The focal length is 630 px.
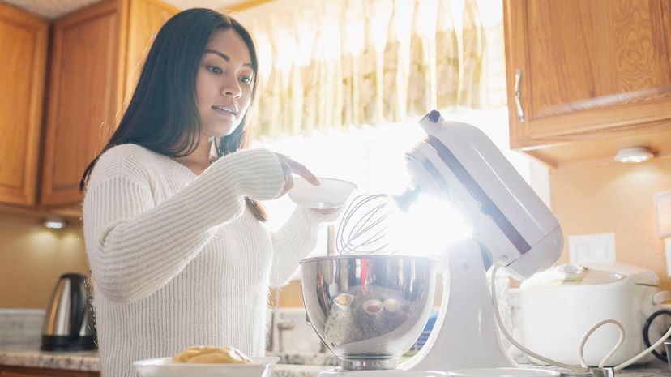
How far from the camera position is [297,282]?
241cm

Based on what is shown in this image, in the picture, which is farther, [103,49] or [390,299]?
[103,49]

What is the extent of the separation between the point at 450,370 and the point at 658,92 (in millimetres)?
1041

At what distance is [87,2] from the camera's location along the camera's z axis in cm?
270

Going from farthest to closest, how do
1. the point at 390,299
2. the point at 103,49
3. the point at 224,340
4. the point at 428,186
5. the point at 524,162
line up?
the point at 103,49 > the point at 524,162 > the point at 224,340 > the point at 428,186 > the point at 390,299

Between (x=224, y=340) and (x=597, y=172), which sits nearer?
(x=224, y=340)

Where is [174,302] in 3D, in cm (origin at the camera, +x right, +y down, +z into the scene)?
(-27, 19, 105)

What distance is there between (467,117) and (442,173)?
1314mm

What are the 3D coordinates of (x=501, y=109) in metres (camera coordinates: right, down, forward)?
(0.55, -0.26, 2.07)

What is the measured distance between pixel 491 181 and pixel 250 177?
0.33 metres

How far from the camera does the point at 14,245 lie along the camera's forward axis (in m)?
2.79

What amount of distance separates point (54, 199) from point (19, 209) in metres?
0.18

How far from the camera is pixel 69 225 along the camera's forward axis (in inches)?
118

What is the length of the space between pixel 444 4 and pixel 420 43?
0.15 m

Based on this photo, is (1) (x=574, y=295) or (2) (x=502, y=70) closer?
(1) (x=574, y=295)

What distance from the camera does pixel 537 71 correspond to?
167 cm

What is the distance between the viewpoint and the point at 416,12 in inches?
87.2

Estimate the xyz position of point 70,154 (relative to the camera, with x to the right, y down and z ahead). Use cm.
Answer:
(-113, -14, 266)

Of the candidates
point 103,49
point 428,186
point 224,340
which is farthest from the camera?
point 103,49

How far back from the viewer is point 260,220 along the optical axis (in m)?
1.26

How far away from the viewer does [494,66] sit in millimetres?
2100

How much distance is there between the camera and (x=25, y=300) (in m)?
2.79

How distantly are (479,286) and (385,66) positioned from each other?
1507 mm
